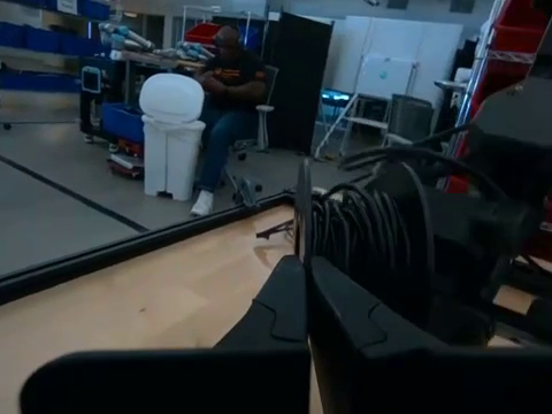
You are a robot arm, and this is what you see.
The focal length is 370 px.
Point (99, 144) is at a depth of 4.08 m.
Of the pair point (223, 262) and point (321, 39), the one farther out is point (321, 39).
The camera sees point (92, 269) at a depth of 0.41 m.
Checking point (447, 304) against point (441, 62), the farther from the camera turns out to be point (441, 62).
The distance of point (92, 269) from point (99, 144) is about 4.13 m.
The segment joining point (441, 62) and point (321, 39) has a length of 1.31 m.
